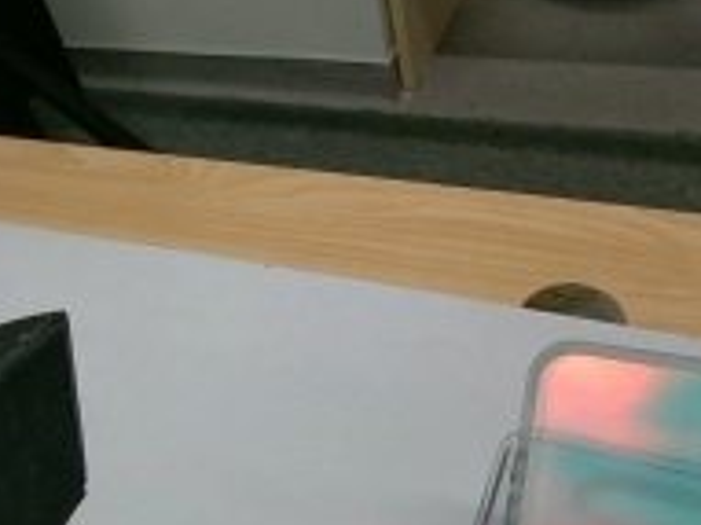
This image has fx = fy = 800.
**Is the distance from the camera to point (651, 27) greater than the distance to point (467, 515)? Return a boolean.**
true

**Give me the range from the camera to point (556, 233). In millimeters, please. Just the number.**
410

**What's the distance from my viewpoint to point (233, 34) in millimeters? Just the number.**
1608

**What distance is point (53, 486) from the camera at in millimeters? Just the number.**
86

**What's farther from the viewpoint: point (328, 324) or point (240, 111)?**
point (240, 111)

